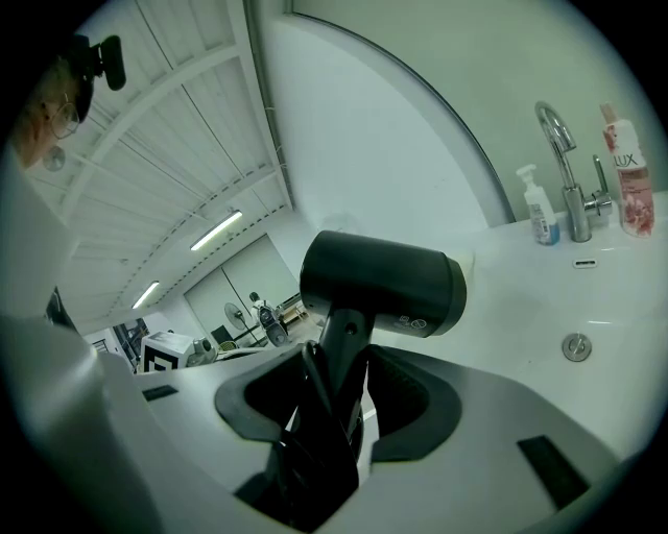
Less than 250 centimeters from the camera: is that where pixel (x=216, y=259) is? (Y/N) N
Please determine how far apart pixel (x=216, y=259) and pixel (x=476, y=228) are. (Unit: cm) 507.7 centimeters
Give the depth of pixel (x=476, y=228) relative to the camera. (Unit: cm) 39.8 centimeters
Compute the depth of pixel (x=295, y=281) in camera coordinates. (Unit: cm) 415.6 centimeters
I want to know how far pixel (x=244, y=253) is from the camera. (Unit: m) 3.946 meters
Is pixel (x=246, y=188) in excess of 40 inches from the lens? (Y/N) Y
